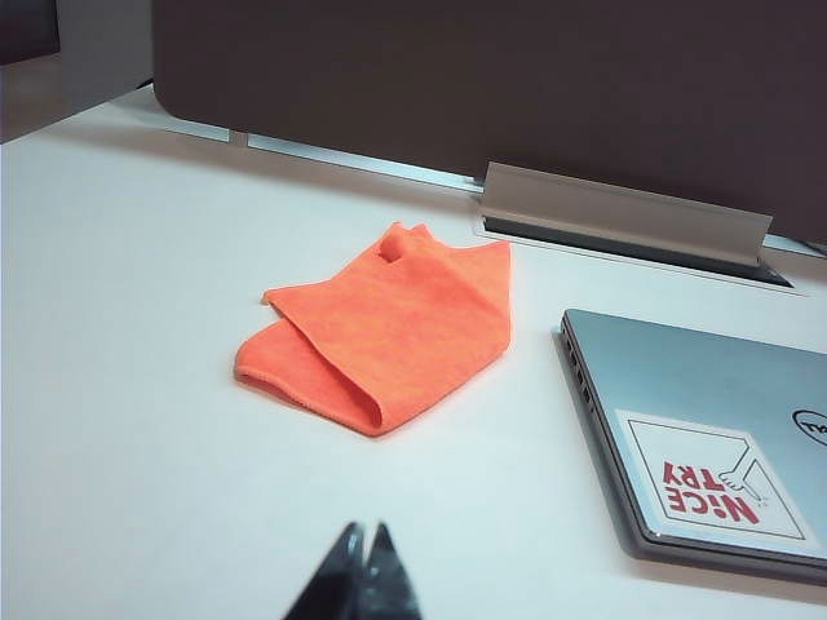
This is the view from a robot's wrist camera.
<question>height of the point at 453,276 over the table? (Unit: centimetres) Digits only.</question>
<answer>2.4</answer>
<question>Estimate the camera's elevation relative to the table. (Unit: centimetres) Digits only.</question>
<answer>23.1</answer>
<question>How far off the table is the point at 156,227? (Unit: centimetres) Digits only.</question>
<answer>0.0</answer>
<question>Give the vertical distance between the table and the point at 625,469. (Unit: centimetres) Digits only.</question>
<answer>2.0</answer>
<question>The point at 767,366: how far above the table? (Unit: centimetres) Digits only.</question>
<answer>2.1</answer>
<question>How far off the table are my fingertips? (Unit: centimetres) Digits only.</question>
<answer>15.1</answer>
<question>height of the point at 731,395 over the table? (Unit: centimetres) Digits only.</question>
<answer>2.1</answer>
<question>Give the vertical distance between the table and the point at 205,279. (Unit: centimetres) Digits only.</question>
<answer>0.0</answer>
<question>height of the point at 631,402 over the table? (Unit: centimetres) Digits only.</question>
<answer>2.1</answer>
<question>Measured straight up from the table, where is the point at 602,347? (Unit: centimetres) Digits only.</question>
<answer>2.2</answer>
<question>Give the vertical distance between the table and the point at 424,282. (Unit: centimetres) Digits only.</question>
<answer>1.5</answer>
